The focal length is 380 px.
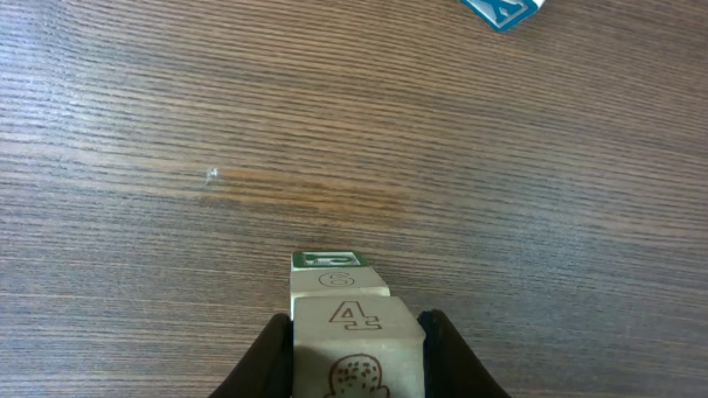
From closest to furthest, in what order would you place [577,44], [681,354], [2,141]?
[2,141] → [577,44] → [681,354]

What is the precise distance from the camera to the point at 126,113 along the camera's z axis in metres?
0.155

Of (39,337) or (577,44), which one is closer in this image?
(39,337)

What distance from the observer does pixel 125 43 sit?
0.503 ft

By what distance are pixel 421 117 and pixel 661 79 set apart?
132 mm

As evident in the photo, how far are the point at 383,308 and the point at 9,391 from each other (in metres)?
0.166

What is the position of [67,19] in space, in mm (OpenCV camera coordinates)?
(-113, -71, 149)

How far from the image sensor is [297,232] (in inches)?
6.67

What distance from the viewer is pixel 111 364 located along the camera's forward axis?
0.528ft

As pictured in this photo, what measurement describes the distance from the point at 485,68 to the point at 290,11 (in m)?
0.092

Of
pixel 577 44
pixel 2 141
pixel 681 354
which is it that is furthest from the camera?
pixel 681 354

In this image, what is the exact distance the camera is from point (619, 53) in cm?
18.8

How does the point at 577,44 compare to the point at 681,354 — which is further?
the point at 681,354

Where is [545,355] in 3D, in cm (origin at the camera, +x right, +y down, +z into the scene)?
(10.0, 8.2, 19.4)

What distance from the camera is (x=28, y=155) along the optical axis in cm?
15.1

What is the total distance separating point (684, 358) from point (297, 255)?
22.6cm

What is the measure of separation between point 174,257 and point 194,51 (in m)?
0.087

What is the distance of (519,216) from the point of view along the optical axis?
0.186 metres

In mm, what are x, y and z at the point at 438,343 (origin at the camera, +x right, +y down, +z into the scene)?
(17, 29, 76)

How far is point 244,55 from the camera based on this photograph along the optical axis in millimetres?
161

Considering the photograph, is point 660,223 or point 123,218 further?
point 660,223

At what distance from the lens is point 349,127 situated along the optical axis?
170 mm

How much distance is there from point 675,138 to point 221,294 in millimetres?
242
